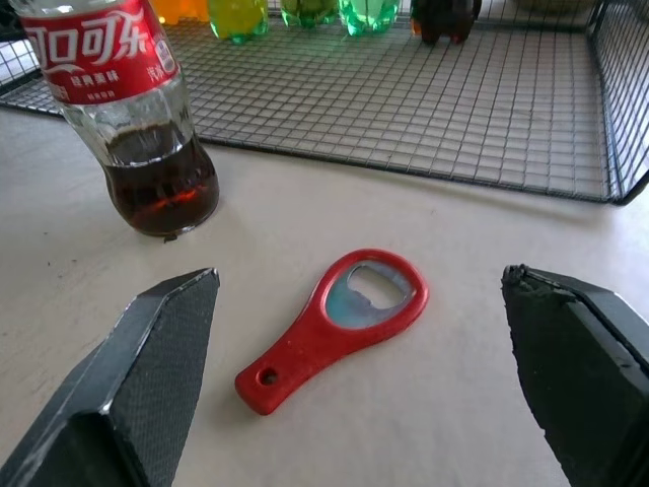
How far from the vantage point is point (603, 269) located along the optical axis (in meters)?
0.18

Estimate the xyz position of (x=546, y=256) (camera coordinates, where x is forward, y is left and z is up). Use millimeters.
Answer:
(186, -106, -6)

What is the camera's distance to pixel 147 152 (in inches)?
7.66

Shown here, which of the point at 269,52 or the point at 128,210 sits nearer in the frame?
the point at 128,210

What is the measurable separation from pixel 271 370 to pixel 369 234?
87 millimetres

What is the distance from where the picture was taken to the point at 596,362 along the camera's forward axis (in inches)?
2.58

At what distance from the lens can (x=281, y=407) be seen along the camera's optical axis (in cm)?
14.9

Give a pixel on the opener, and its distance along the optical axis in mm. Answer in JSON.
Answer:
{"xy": [335, 326], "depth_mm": 167}

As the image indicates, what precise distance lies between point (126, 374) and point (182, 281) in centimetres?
3.0

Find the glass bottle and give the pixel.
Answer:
(127, 113)

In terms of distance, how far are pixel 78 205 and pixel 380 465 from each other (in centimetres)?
22.9

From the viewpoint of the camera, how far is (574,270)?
17.9 centimetres

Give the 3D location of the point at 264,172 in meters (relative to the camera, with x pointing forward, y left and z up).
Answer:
(0.253, 0.035, 0.044)

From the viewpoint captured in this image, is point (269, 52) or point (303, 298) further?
point (269, 52)

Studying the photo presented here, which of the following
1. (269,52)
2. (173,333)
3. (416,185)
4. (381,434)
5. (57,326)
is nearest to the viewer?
(173,333)

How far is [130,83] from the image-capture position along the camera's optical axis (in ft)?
0.56

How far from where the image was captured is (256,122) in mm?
296

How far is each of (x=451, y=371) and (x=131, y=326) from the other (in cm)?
12.3

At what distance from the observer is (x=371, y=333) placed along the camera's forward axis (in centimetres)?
16.4
